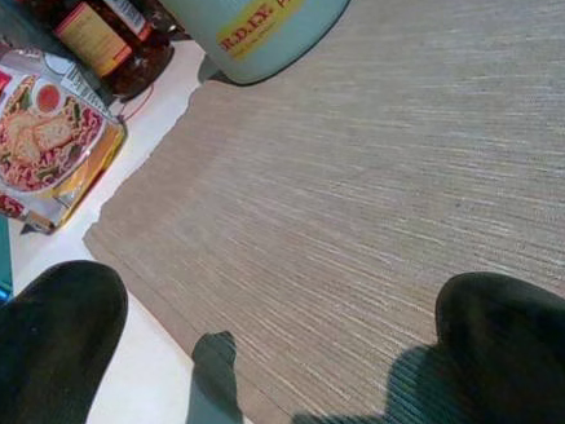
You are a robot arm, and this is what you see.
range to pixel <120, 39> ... 0.382 m
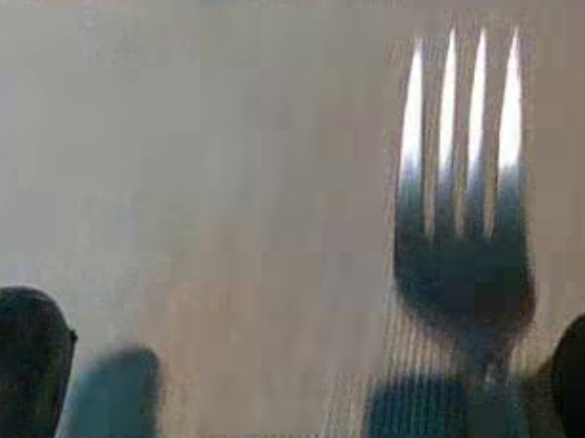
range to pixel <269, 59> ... 0.203 m
